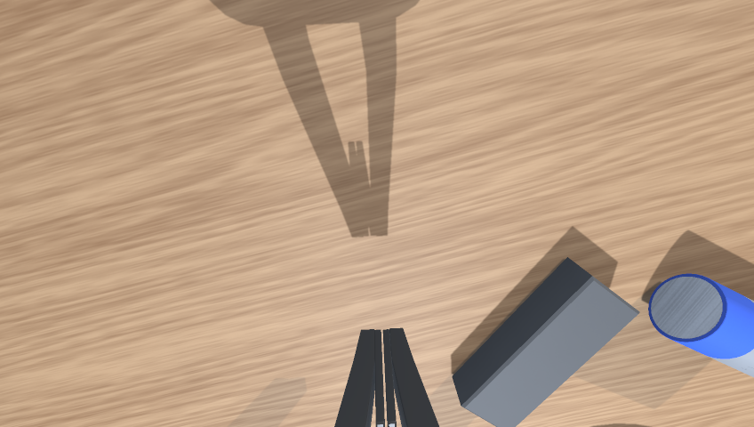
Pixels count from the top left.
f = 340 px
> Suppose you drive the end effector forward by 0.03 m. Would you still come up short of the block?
no
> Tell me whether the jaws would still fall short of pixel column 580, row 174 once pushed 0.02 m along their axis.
yes
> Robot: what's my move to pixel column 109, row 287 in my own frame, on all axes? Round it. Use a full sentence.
To touch pixel column 109, row 287, the robot must shift its gripper 0.13 m left, 0.00 m up and 0.04 m forward.
